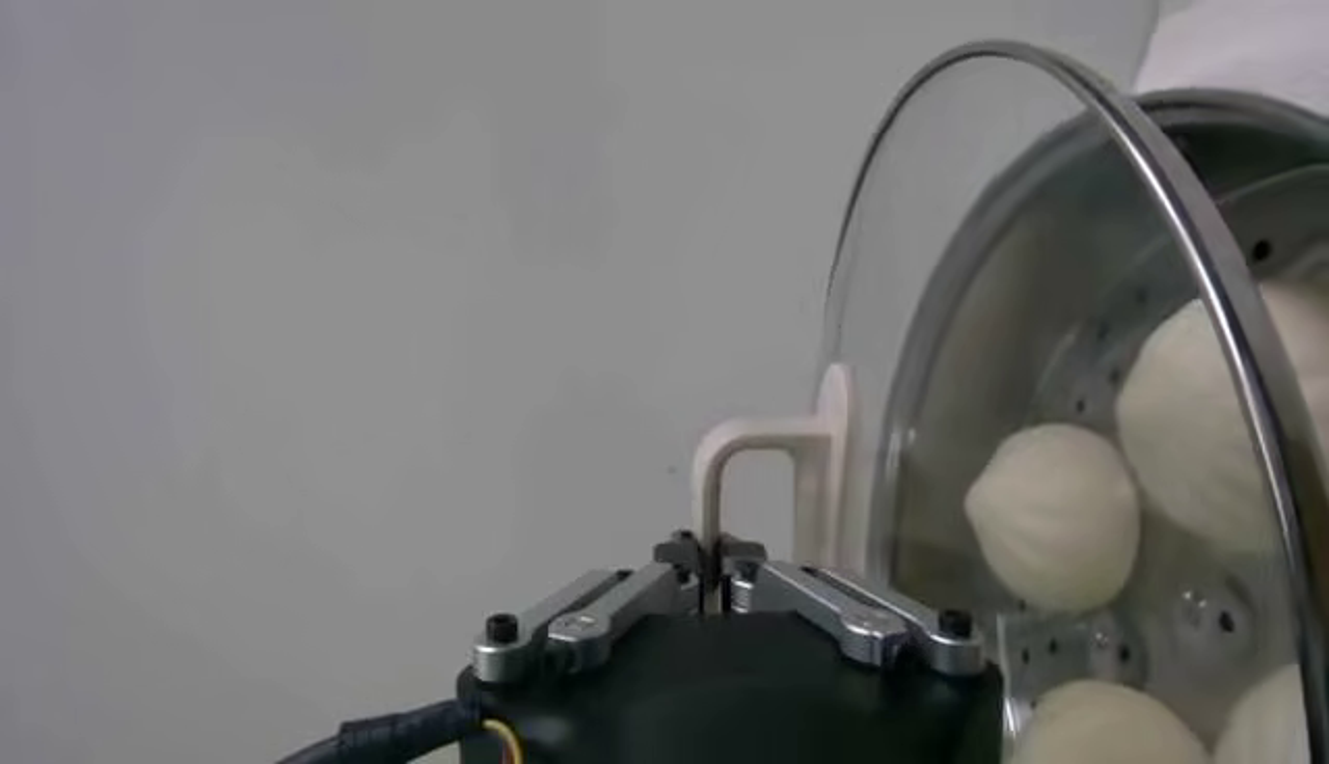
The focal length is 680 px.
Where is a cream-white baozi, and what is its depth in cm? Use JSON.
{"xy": [1049, 503], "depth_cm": 26.7}
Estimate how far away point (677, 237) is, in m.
0.518
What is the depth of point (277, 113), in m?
0.510
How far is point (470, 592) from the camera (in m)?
0.575
